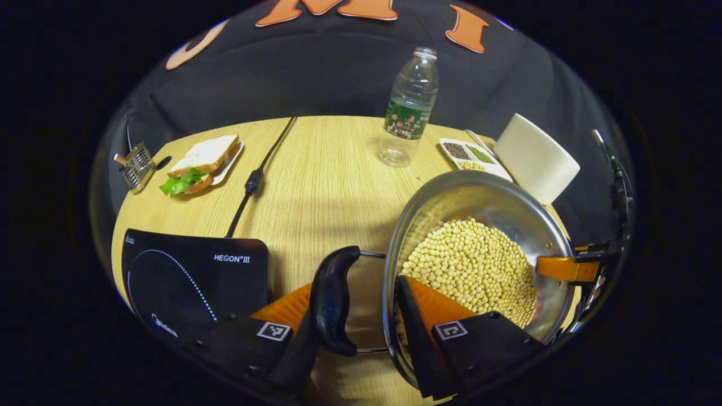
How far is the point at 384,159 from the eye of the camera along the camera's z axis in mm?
274

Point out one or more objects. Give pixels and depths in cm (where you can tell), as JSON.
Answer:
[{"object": "soybeans", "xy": [473, 265], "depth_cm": 15.9}, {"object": "table", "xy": [322, 181], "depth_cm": 23.0}, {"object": "black handle", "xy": [333, 298], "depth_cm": 9.6}, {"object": "silvery steel pot", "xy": [480, 197], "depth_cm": 17.0}, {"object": "black cooktop", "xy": [191, 277]}]

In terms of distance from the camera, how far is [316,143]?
0.969 ft

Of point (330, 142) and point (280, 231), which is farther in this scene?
point (330, 142)

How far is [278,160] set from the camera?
25.1 centimetres

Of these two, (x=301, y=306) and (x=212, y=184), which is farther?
(x=212, y=184)

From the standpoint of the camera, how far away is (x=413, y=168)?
279 millimetres

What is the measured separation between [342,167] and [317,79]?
0.313 meters

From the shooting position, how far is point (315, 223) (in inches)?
7.27

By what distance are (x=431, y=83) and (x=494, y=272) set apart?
0.915 ft

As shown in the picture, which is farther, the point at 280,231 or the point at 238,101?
the point at 238,101

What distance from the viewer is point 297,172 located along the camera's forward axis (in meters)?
0.236

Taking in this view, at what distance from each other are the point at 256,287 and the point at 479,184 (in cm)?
22.2

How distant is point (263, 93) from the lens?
0.325 meters

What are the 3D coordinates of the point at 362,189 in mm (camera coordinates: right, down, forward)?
(2, -23, 230)

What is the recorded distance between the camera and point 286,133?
313 millimetres

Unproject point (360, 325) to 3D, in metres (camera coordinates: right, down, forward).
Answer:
(0.000, 0.117, 0.121)

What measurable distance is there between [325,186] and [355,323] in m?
0.180
